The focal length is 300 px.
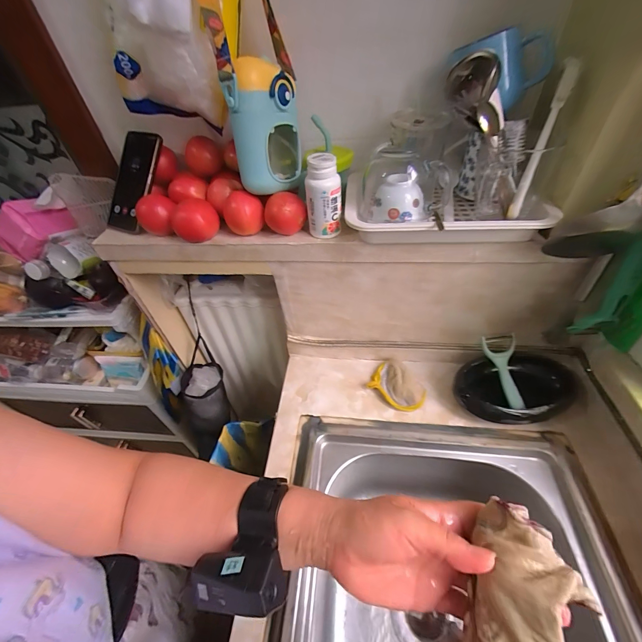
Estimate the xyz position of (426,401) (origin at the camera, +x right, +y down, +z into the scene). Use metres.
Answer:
(0.189, 0.145, 0.545)

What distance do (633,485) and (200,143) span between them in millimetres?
809

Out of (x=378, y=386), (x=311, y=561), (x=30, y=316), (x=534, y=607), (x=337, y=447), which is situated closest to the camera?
(x=534, y=607)

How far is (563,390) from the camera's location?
502mm

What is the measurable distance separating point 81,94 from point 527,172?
0.642m

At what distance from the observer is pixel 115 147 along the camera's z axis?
512mm

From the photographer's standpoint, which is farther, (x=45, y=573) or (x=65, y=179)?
(x=65, y=179)

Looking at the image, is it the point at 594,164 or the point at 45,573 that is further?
the point at 594,164

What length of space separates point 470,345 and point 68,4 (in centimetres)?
77.7

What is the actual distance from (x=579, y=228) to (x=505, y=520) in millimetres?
335

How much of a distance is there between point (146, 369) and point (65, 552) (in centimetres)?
61.4

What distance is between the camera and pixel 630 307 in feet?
1.348

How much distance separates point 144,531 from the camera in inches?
10.14

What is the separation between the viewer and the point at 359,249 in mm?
455

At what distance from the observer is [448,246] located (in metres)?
0.431

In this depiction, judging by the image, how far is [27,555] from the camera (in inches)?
8.77

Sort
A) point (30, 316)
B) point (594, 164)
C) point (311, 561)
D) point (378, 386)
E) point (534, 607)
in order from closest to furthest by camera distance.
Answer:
point (534, 607) < point (311, 561) < point (594, 164) < point (378, 386) < point (30, 316)

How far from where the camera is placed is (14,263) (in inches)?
26.05

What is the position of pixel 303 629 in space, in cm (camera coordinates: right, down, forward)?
(-2.1, 36.8, 36.1)

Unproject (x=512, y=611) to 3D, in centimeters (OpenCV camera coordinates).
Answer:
(11.5, 17.5, 18.2)

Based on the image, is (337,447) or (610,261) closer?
(610,261)

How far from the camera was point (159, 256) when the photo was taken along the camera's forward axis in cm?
49.4

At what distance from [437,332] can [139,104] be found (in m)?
0.574
